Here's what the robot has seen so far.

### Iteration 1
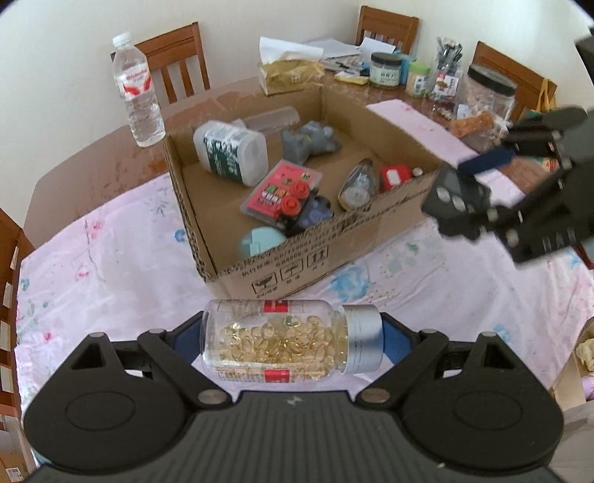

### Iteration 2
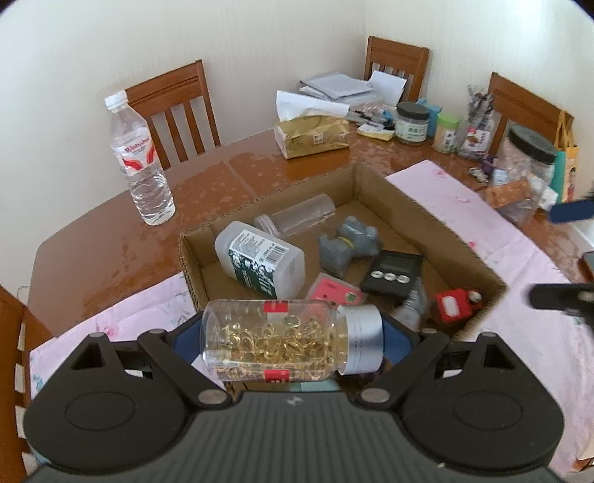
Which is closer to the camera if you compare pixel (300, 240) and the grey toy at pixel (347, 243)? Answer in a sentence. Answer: Comparing pixel (300, 240) with the grey toy at pixel (347, 243), the nearer to the camera is the grey toy at pixel (347, 243).
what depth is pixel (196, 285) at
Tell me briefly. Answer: From the lens, pixel (196, 285) is about 10.1 inches away.
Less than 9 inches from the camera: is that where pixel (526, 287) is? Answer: Nope.
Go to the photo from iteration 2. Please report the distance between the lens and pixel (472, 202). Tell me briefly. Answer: Looking through the camera, pixel (472, 202) is about 15.1 inches away.
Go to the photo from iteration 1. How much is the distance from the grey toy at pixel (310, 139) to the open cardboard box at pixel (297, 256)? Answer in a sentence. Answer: The real-world distance between the grey toy at pixel (310, 139) and the open cardboard box at pixel (297, 256) is approximately 7.1 inches.
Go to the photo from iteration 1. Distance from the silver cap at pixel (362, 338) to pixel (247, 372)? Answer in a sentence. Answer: distance from pixel (247, 372) to the silver cap at pixel (362, 338) is roughly 2.1 inches
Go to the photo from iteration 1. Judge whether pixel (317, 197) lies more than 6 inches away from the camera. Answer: Yep.
